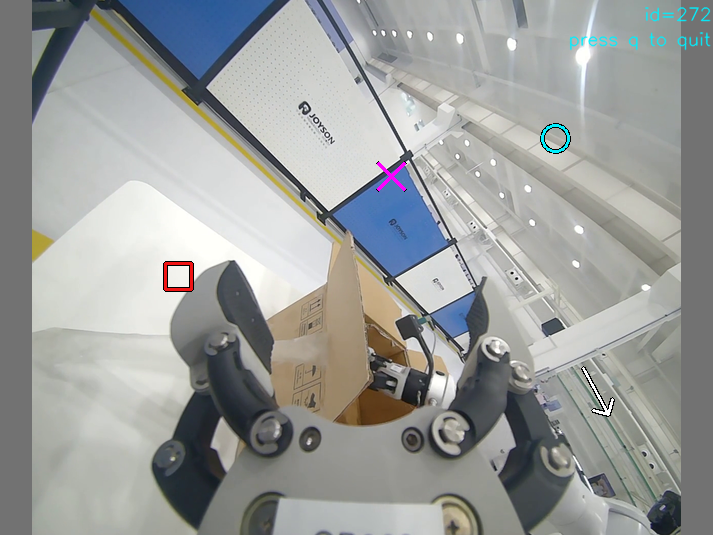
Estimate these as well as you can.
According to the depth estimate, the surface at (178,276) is 0.38 m from the camera.
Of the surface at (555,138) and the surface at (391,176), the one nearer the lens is the surface at (391,176).
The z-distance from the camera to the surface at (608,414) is 6.45 m.
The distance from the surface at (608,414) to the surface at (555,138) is 8.66 m.
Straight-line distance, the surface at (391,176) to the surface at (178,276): 2.39 m.
